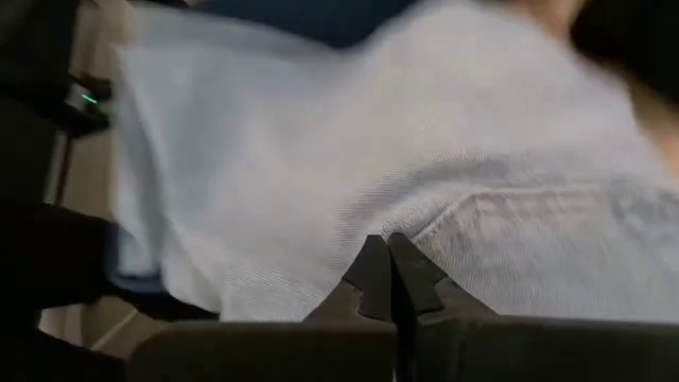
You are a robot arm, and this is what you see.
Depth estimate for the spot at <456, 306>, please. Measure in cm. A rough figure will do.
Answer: Maybe 6 cm.
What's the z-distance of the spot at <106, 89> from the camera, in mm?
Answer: I'd say 503 mm.
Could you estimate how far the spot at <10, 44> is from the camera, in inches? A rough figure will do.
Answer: 16 in from the camera.
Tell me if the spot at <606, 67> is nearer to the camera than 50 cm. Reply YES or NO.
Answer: YES.
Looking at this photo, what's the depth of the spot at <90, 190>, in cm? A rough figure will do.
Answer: Its depth is about 158 cm.
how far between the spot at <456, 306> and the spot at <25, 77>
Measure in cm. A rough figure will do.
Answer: Best guess: 56 cm.
